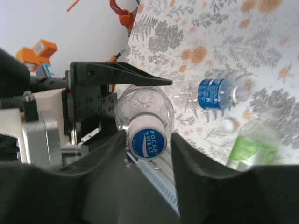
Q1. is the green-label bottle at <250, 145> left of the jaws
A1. no

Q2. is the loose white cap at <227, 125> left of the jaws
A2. no

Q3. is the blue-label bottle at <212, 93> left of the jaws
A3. no

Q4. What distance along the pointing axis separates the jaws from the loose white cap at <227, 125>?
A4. 0.146 m

